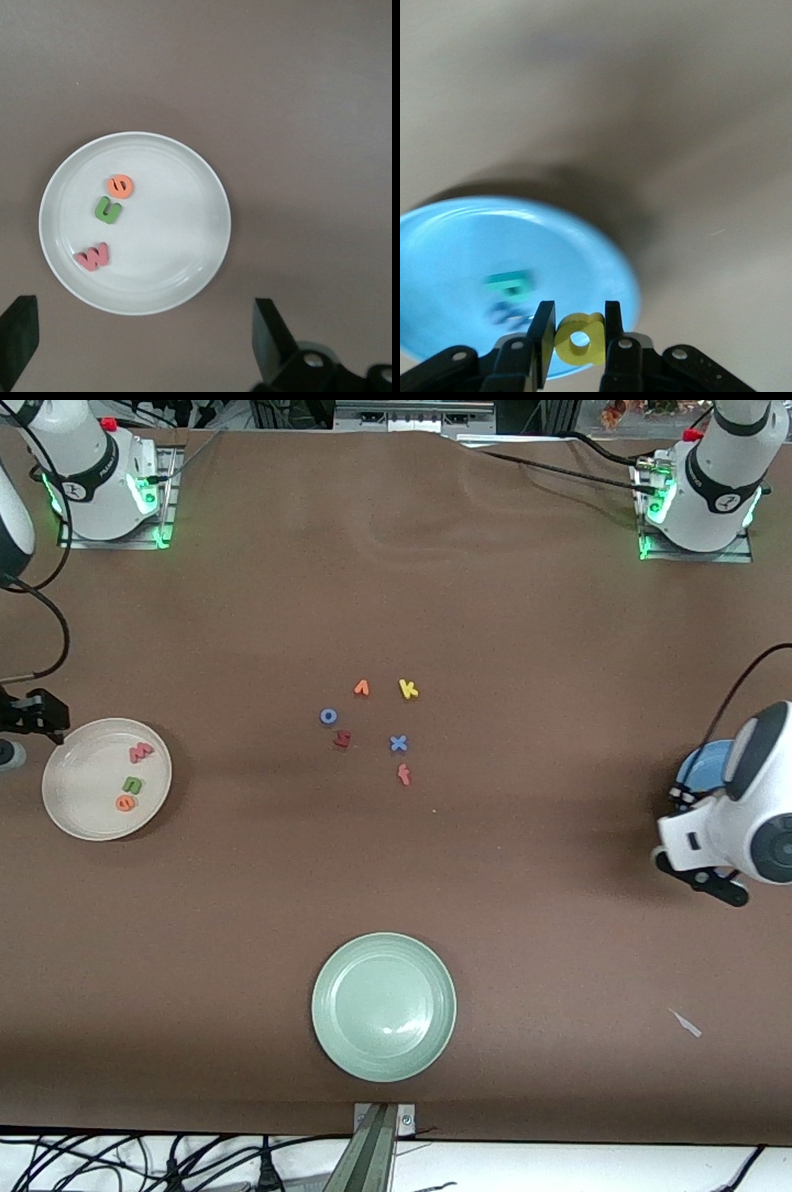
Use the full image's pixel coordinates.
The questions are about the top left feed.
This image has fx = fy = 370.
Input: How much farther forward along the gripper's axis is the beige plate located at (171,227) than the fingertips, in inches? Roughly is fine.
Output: 9 in from the fingertips.
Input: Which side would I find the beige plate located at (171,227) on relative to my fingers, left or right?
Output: Right, I think.
